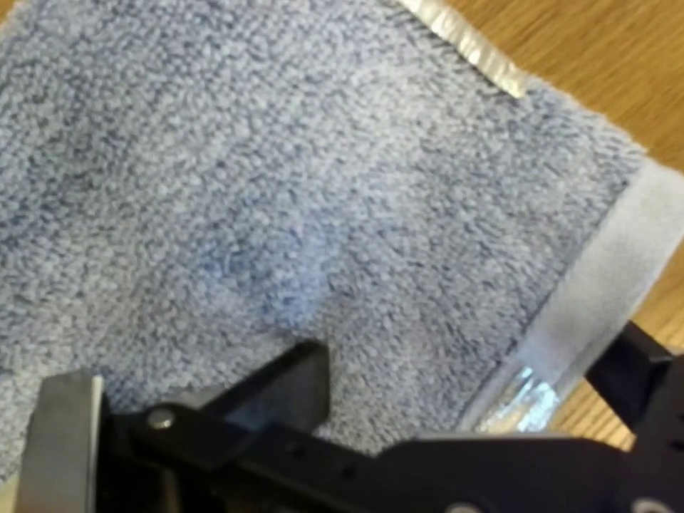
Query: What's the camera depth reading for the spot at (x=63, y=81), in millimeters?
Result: 138
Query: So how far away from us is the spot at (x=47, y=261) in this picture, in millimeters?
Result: 141
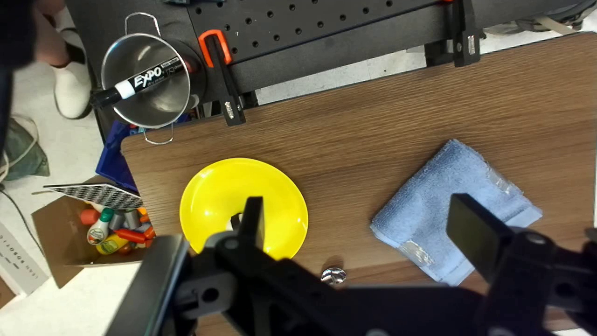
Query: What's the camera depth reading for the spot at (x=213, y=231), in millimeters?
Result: 527
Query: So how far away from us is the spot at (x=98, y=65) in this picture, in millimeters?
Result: 441
